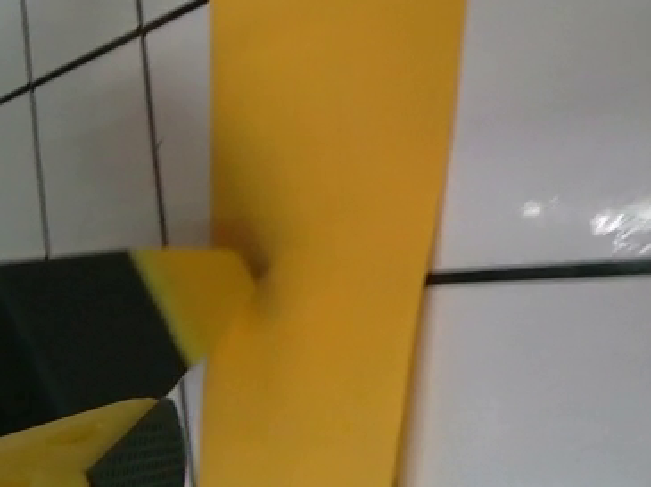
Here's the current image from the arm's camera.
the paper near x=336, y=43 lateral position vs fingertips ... left by 24 mm
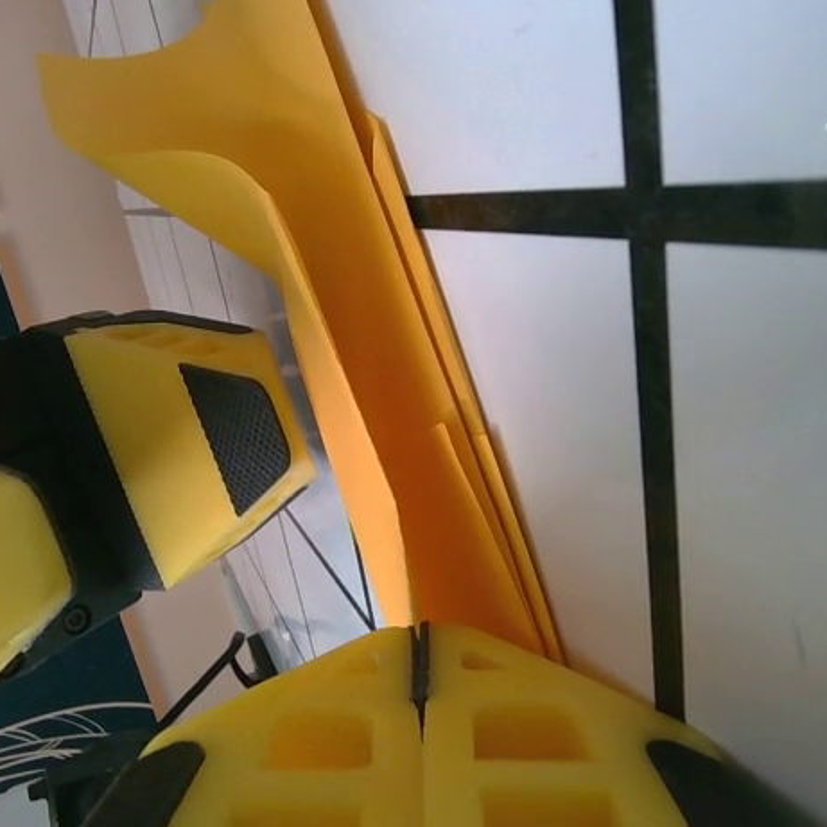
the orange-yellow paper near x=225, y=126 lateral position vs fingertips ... left by 33 mm
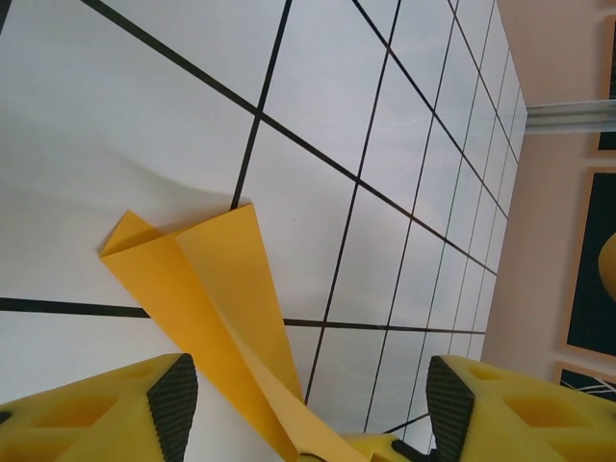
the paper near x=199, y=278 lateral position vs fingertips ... left by 48 mm
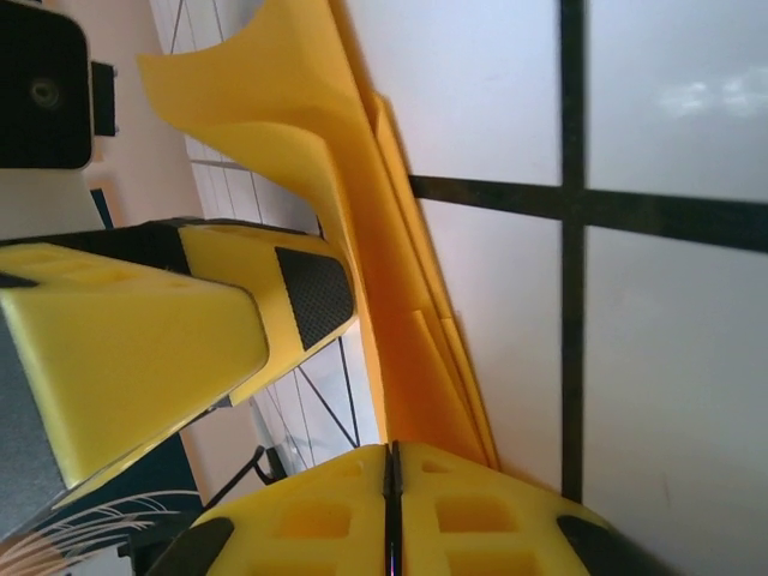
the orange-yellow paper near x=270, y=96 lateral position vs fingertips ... left by 30 mm
